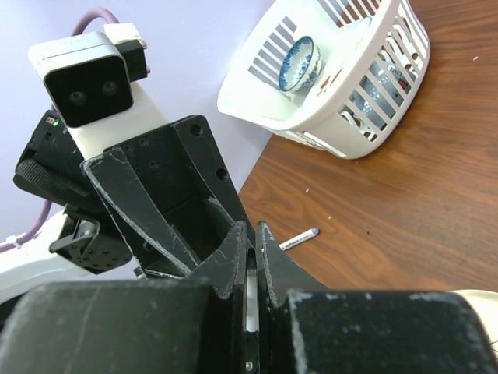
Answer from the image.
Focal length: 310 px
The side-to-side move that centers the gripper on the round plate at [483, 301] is 9 in to the right.
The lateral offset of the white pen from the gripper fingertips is 4 in to the right.
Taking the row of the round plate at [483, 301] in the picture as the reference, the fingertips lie above it.
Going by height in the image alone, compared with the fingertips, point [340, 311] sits lower.
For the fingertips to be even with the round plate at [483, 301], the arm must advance 1 in.
